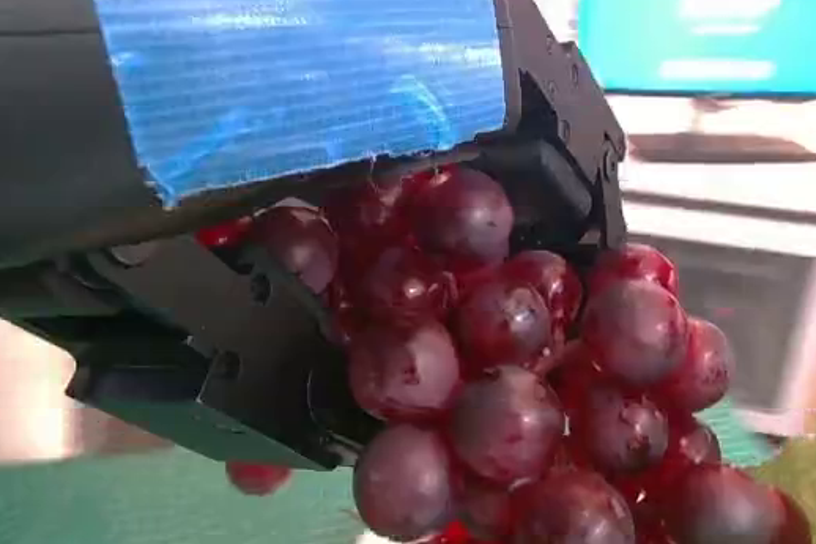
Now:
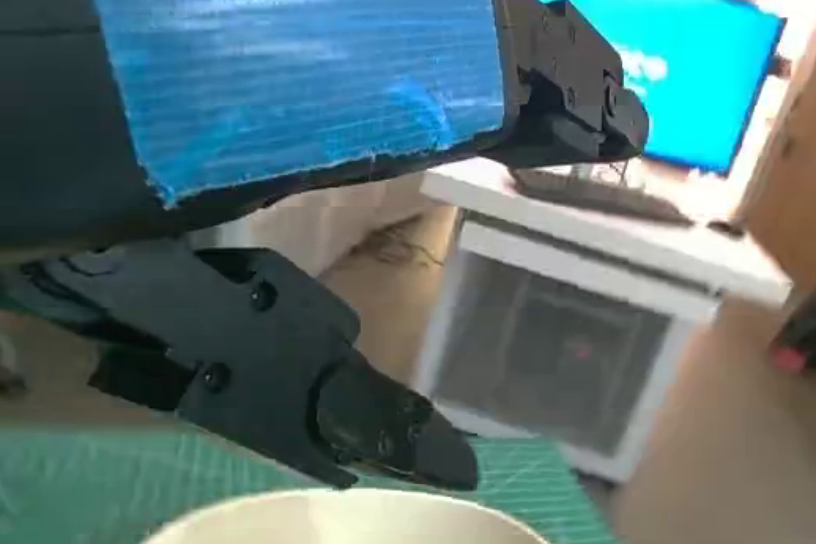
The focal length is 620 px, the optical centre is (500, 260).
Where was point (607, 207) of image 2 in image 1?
[725, 157]
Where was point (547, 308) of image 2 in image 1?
[681, 270]
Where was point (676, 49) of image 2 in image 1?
out of view
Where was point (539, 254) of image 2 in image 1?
[664, 218]
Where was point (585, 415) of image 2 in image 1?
[739, 372]
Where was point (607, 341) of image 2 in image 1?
[750, 294]
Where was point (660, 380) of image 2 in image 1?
[815, 326]
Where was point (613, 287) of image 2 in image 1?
[748, 238]
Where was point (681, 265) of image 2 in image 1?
out of view
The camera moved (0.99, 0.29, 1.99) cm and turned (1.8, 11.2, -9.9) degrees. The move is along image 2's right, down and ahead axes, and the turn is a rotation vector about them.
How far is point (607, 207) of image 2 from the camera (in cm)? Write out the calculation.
Same point in image 1: (725, 157)
Lens distortion: small
Without the rotation = (725, 157) rotated by (-1.8, -11.2, 9.9) degrees = (607, 209)
Shift in y = 209 - 207 = 2 px, too small to triangulate
Estimated depth ≈ 124.8 cm
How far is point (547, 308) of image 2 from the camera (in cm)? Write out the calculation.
Same point in image 1: (681, 270)
Lens distortion: small
Without the rotation = (681, 270) rotated by (-1.8, -11.2, 9.9) degrees = (550, 308)
Shift in x = 550 - 547 = 3 px, too small to triangulate
Estimated depth ≈ 130.0 cm
